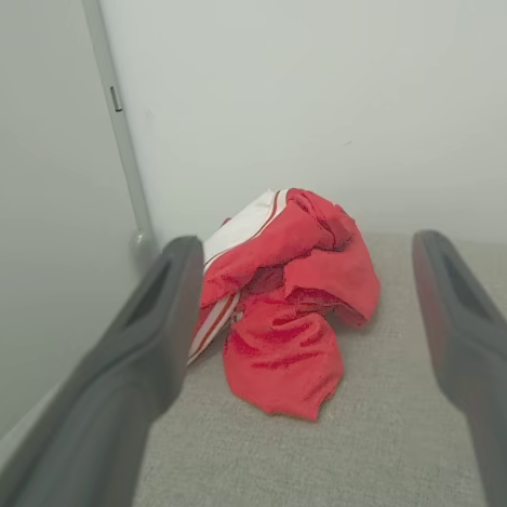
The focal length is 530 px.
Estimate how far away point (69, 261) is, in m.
0.690
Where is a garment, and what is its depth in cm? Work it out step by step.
Location: (288, 298)
Edge pixels: (233, 393), (329, 201)
Apparent size = sqrt((329 - 233)^2 + (393 - 201)^2) = 215 px
True size ≈ 14.7 cm
Distance = focal length * true size / apparent size = 530 * 14.7 / 215 = 36.2 cm
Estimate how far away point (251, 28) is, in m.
0.659
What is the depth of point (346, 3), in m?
0.616
